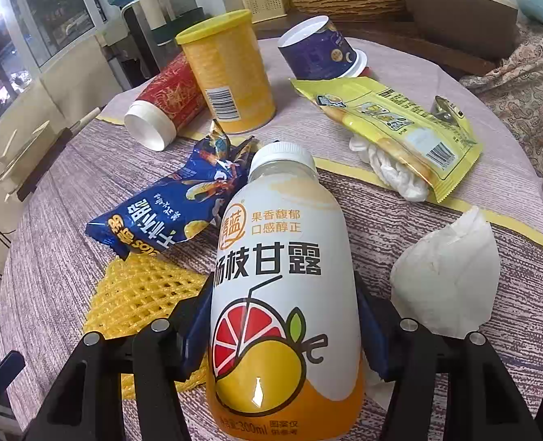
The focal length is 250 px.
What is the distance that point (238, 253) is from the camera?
0.291ft

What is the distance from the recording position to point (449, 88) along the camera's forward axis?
0.198 metres

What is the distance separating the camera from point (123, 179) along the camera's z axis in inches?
9.65

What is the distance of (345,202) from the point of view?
6.22 inches

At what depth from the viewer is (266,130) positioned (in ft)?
0.725

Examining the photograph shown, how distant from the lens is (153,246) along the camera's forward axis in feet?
0.448

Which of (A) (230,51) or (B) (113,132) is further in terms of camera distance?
(B) (113,132)

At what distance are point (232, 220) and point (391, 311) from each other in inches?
2.83

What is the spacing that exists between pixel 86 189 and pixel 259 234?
0.299 m

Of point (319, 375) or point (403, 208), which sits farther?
point (403, 208)

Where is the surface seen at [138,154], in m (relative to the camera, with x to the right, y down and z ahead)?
(-0.161, -0.078, 0.263)

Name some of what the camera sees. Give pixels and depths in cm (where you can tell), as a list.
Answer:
- blue snack bag (170, 210): 13.6 cm
- yellow can (231, 76): 18.2 cm
- yellow wrapper (402, 125): 13.0 cm
- upturned blue cup (321, 51): 19.1 cm
- yellow foam net (142, 295)
- red cup (166, 104): 21.5 cm

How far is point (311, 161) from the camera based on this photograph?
0.133 metres

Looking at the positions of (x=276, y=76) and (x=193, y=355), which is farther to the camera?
(x=276, y=76)

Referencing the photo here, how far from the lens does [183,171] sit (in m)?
0.162

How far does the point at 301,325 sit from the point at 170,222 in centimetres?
9.6

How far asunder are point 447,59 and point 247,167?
0.441 meters

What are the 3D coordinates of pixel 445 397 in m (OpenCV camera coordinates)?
(0.084, 0.090, 0.078)
